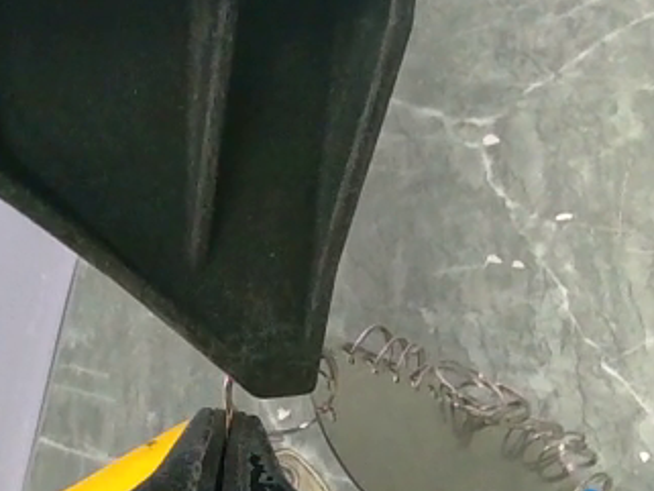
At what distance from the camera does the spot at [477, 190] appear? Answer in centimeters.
About 45.1 cm.
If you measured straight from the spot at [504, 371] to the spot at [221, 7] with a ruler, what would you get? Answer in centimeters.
About 31.3 cm.
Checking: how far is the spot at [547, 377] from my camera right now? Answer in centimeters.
About 37.1 cm.
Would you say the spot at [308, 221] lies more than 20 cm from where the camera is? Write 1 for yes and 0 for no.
0
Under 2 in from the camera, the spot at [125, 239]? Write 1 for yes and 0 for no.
0
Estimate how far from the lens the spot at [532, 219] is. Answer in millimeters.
About 420 mm.
